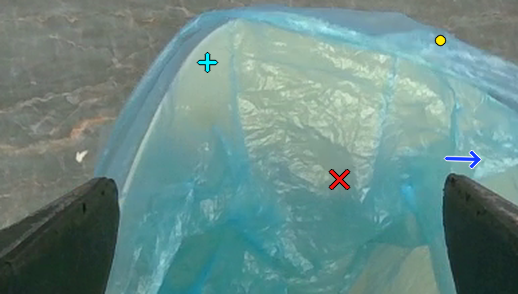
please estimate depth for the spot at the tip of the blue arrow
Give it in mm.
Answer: 264 millimeters
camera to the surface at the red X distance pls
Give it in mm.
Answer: 267 millimeters
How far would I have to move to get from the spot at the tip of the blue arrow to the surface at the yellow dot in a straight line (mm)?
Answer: 58 millimeters
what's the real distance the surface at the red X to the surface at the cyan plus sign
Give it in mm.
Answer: 82 millimeters
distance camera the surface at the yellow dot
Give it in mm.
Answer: 267 millimeters
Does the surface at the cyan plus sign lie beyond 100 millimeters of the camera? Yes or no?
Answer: yes
